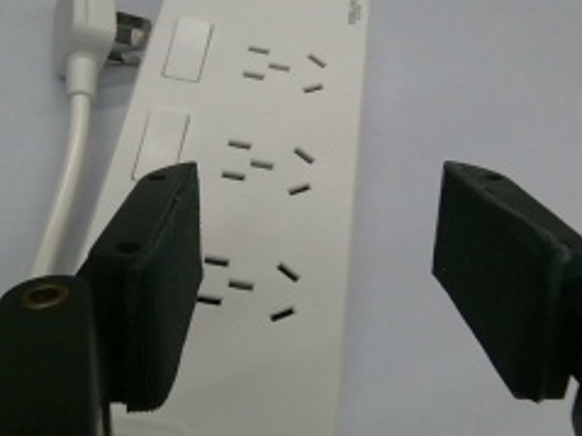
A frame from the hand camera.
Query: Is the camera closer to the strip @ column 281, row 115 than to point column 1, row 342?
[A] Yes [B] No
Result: [B] No
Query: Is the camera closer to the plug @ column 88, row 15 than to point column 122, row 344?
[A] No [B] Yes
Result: [A] No
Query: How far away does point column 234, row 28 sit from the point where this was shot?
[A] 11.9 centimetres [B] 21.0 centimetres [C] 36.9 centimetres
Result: [B] 21.0 centimetres
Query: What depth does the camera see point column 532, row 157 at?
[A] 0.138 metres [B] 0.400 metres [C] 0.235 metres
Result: [C] 0.235 metres
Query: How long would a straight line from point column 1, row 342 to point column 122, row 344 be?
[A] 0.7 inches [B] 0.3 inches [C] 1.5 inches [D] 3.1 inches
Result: [A] 0.7 inches
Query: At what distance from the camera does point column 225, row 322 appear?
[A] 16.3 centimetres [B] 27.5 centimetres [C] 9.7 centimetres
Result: [A] 16.3 centimetres
